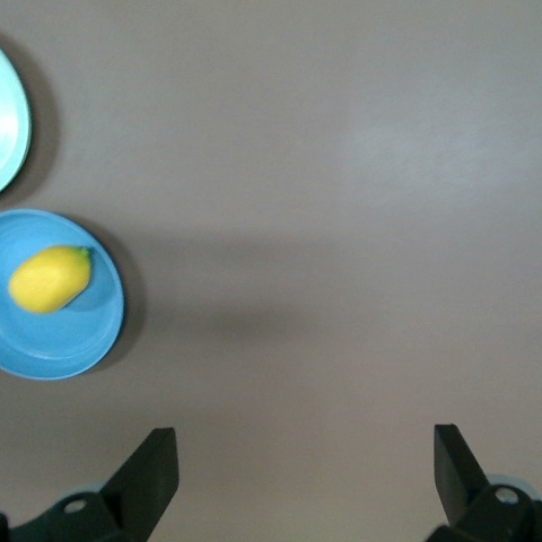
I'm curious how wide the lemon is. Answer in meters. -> 0.059
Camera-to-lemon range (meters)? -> 0.448
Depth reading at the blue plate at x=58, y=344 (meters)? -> 0.515
